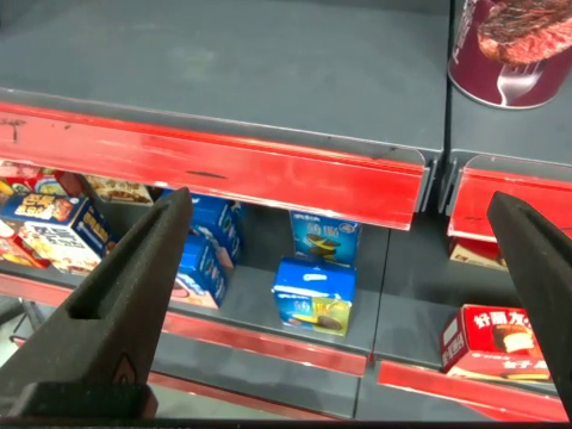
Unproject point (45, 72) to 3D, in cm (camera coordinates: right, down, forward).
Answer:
(-16.0, -9.6, 27.1)

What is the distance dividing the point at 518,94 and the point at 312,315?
0.365 meters

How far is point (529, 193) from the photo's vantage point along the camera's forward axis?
0.611 feet

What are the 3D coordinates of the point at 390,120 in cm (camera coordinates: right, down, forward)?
(5.8, -5.2, 21.4)

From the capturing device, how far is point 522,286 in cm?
9.8

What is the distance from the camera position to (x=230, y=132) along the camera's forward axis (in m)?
0.229

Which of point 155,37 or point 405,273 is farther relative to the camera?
point 405,273

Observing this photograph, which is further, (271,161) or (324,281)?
(324,281)

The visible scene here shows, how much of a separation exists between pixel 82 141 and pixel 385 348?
0.438 m

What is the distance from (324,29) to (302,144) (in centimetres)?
10.5

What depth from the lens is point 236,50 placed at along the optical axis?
0.264 meters

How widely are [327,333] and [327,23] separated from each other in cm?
39.8

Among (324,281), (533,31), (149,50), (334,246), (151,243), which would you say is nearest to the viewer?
(151,243)

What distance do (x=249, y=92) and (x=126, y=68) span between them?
0.090 metres

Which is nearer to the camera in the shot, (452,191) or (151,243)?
(151,243)

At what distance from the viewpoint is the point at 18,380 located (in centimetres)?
6.8

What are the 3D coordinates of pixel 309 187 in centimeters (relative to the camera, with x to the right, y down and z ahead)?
(1.4, -1.5, 22.4)

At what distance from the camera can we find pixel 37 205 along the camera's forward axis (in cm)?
54.3

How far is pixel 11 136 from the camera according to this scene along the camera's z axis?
27.0 centimetres

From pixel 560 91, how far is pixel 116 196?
65.9 cm

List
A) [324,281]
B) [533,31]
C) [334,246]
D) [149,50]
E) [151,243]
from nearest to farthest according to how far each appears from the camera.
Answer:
[151,243]
[533,31]
[149,50]
[324,281]
[334,246]

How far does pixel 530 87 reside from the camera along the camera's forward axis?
0.194 m

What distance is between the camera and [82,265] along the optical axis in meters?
0.605
